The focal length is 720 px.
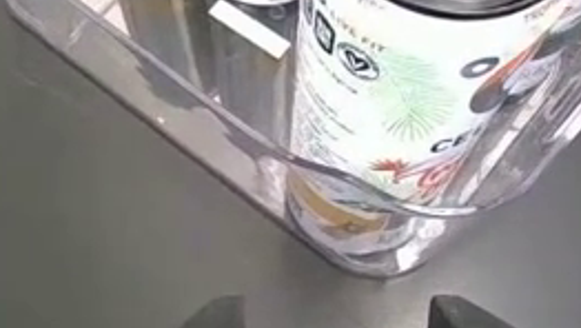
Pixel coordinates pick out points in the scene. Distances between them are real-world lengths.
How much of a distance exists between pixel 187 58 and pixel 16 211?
98mm

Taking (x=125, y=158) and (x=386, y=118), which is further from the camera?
(x=125, y=158)

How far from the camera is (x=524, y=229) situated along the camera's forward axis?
28.9 centimetres

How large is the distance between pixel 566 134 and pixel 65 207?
210 mm

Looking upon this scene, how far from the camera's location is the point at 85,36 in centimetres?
32.0

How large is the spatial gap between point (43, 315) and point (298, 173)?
117 mm

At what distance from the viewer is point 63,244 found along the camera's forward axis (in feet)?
0.929

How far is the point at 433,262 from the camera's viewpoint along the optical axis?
28.3 centimetres

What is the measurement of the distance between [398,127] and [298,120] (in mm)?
49

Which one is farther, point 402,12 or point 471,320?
point 402,12

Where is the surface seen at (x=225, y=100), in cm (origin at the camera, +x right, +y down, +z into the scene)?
(-2.8, -2.7, 30.9)

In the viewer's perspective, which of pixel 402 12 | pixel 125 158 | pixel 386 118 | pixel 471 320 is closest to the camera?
pixel 471 320

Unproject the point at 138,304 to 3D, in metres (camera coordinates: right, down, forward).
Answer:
(-0.059, 0.055, 0.274)

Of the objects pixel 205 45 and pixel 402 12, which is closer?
pixel 402 12

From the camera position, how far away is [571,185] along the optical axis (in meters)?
0.297

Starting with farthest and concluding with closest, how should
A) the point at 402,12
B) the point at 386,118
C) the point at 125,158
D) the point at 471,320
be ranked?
the point at 125,158 → the point at 386,118 → the point at 402,12 → the point at 471,320

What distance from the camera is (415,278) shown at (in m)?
0.280

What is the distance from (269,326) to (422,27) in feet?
0.532

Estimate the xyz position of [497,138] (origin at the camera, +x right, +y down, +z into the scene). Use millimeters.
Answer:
(86, -10, 302)

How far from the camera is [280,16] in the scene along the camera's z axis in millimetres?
319

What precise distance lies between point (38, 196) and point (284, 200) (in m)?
0.102

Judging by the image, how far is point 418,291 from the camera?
27.8 centimetres

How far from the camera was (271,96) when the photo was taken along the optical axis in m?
0.310
